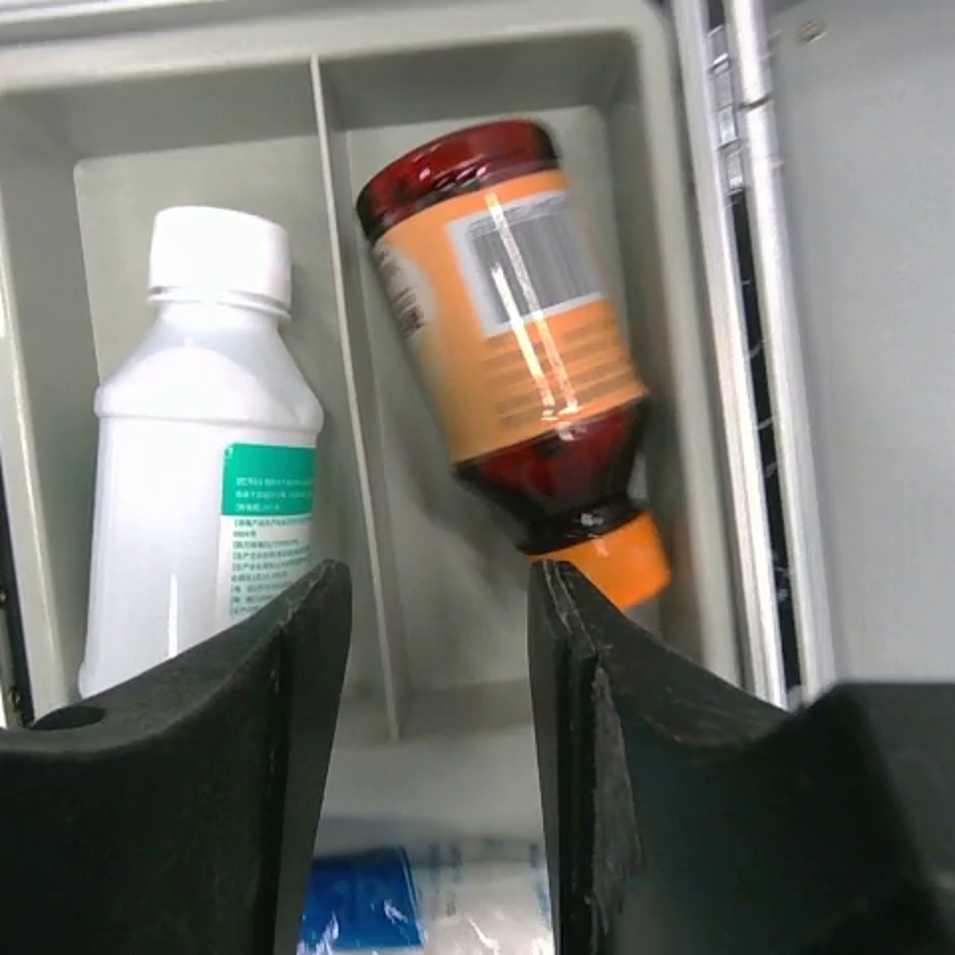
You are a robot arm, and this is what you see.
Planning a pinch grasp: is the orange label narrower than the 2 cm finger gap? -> No
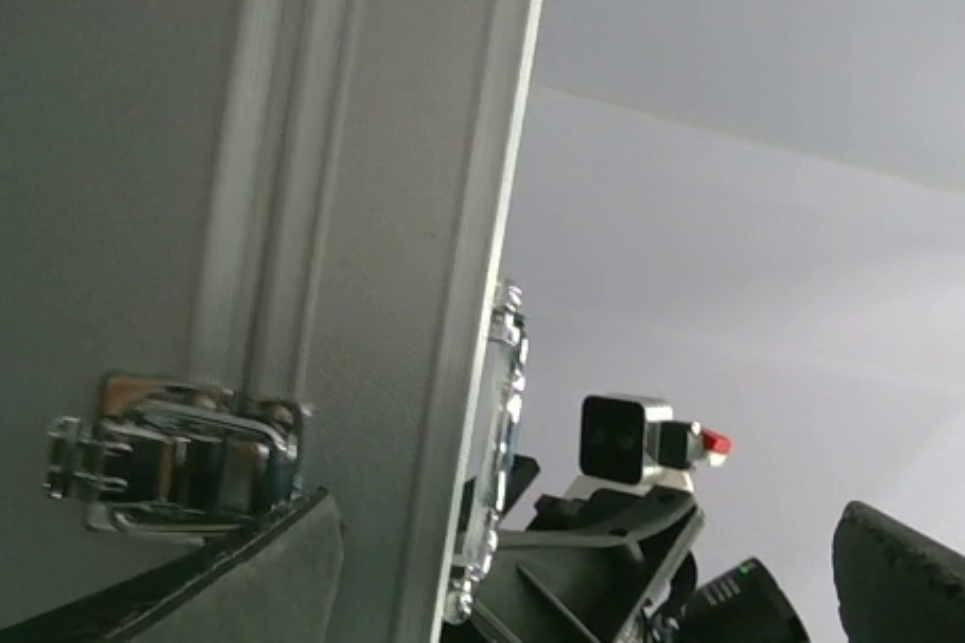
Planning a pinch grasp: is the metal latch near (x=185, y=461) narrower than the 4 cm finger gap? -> Yes
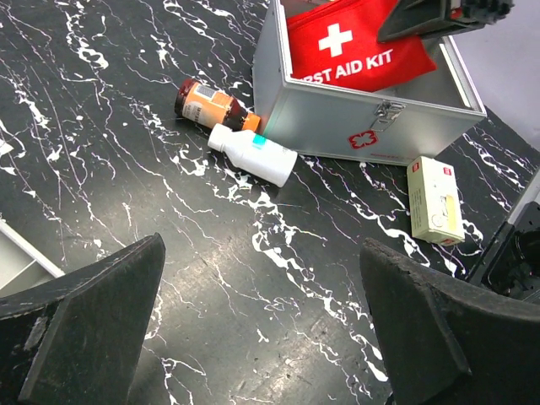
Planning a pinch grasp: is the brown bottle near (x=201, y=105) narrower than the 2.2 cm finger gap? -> No
